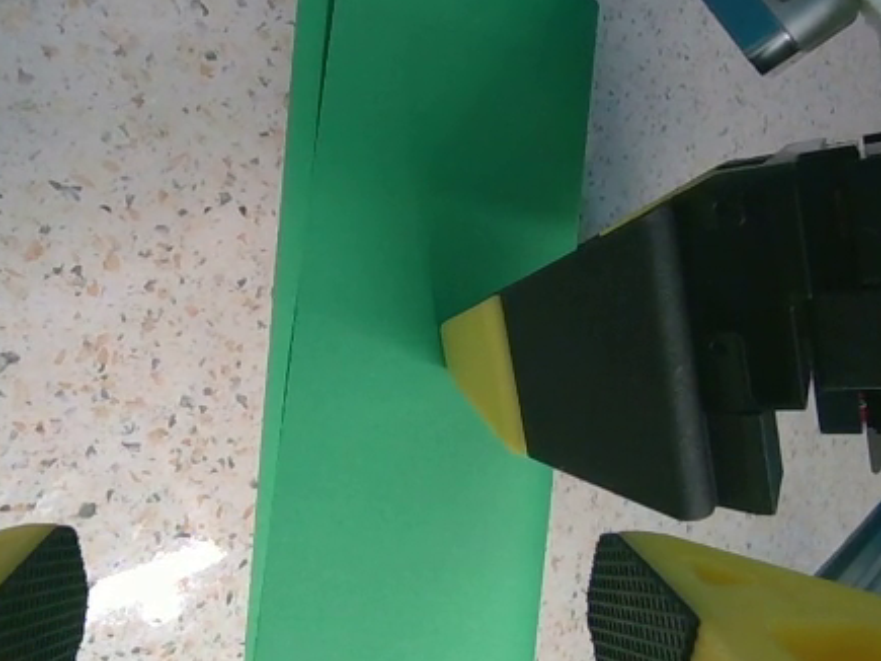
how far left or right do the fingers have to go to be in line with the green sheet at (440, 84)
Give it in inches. To be in line with the green sheet at (440, 84), the fingertips should slide 1.0 inches right.
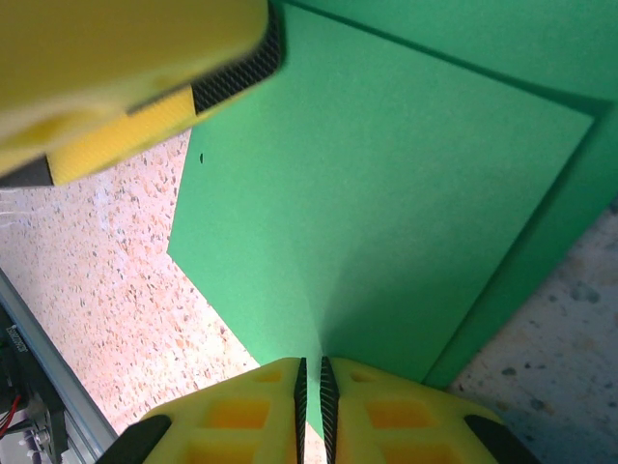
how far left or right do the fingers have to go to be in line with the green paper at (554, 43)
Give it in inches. To be in line with the green paper at (554, 43), the fingertips should slide 1.3 inches right.
